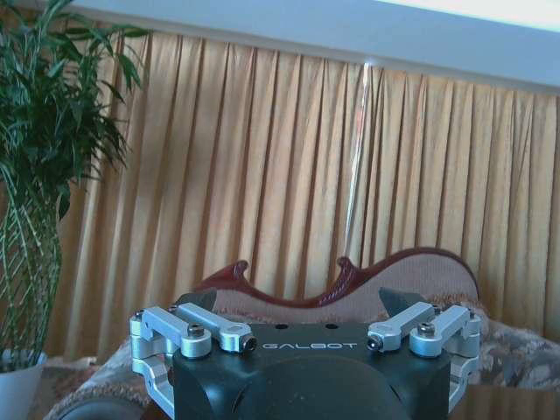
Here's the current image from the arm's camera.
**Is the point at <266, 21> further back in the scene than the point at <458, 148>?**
Nope.

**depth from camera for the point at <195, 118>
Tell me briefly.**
Roughly 2.39 m from the viewpoint.

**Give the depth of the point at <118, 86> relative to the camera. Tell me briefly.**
2.33 m from the camera.

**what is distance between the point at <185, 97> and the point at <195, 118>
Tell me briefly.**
The distance is about 0.16 m.

